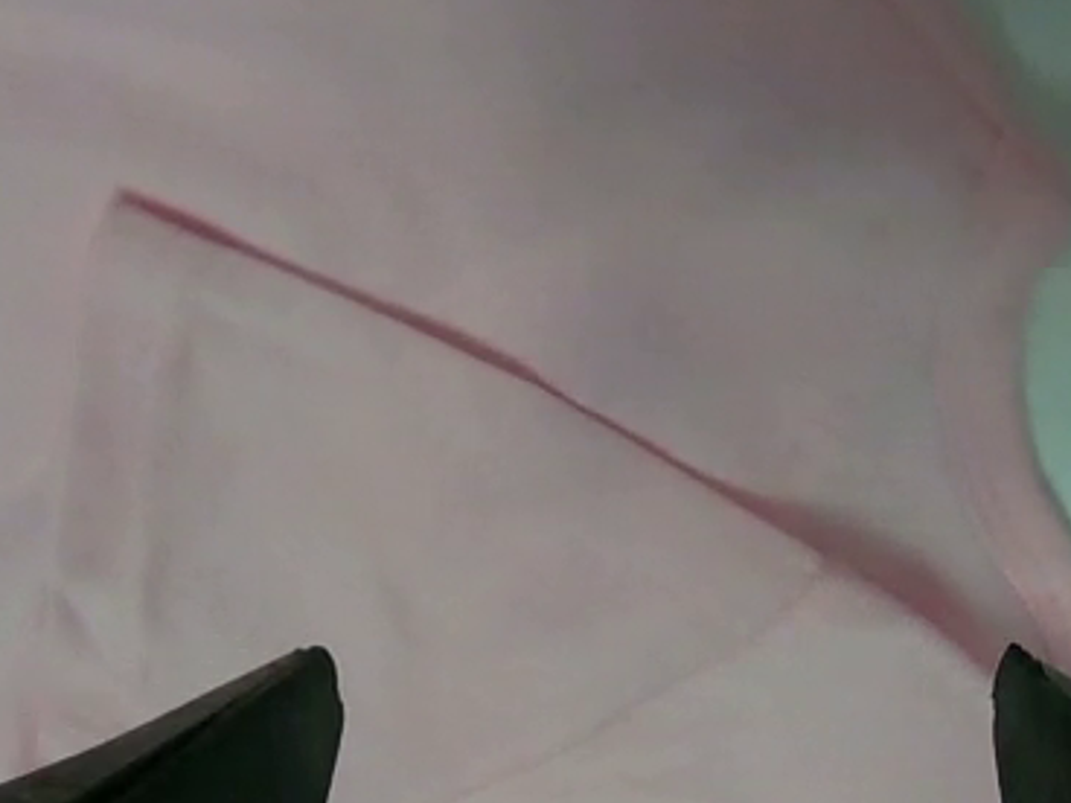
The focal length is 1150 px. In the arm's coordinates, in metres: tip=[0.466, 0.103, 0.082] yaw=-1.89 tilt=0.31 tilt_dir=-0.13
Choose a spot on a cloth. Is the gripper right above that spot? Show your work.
Cloth: at (545, 330)
Spot straight below the gripper: (696, 452)
Offset right in the image ≈ -0.025 m
Offset up in the image ≈ 0.023 m
Image right, in the arm's axes = (cos(yaw), sin(yaw)) = (cos(-1.89), sin(-1.89)) = (-0.314, -0.949)
Image up, in the arm's axes = (-sin(yaw), cos(yaw)) = (0.949, -0.314)
Move = offset right × image right + offset up × image up = -0.025 × (-0.314, -0.949) + 0.023 × (0.949, -0.314) = (0.030, 0.017) m
New position = tip + move = (0.466, 0.103) + (0.030, 0.017) = (0.496, 0.120) m
Distance to move = √(0.030² + 0.017²) = 0.034 m
Lined up (within 0.02 m)? 0.034 ≥ 0.02, so no
